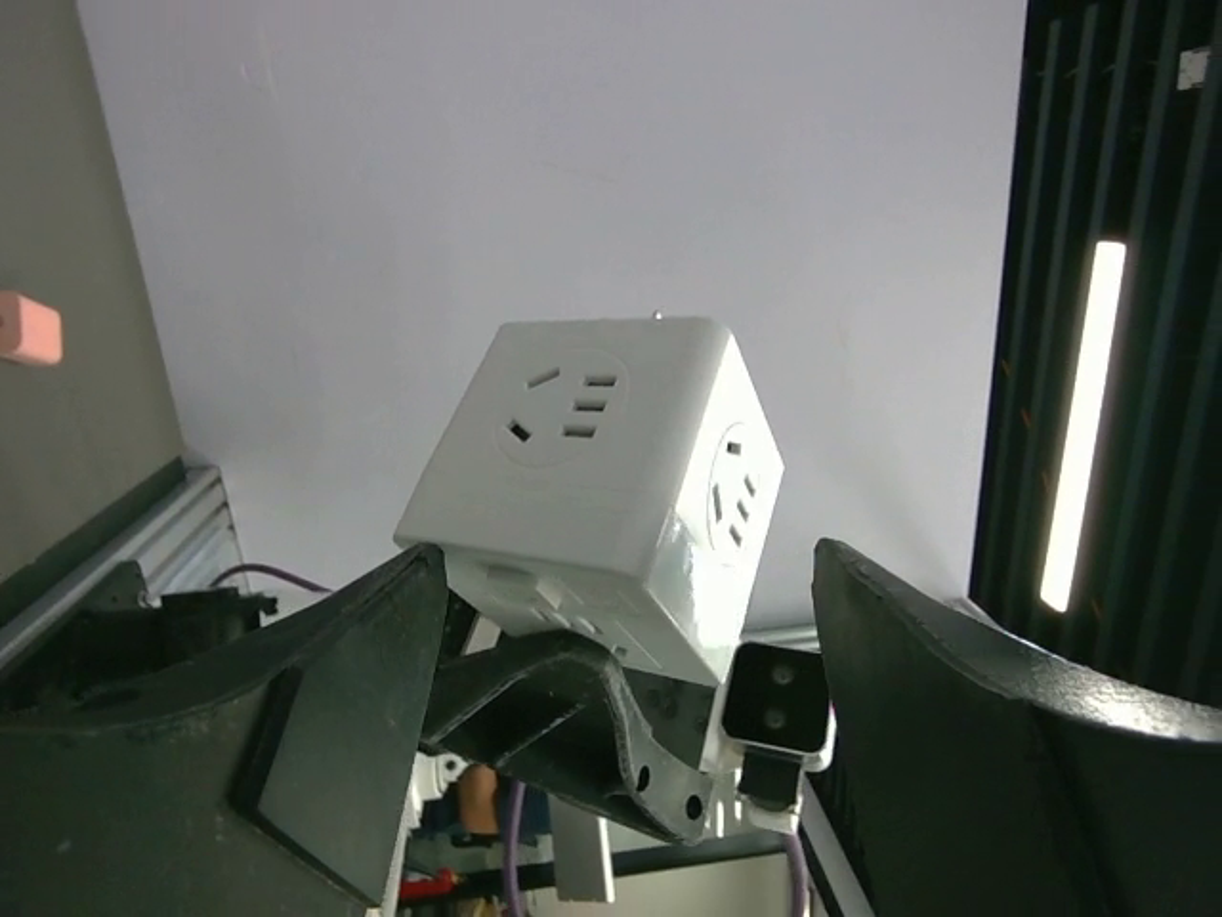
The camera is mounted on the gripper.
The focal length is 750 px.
To grasp the white cube socket at (596, 495), the gripper must open about 8 cm.
Relative to the camera, the white cube socket at (596, 495) sits at a depth of 14 cm.
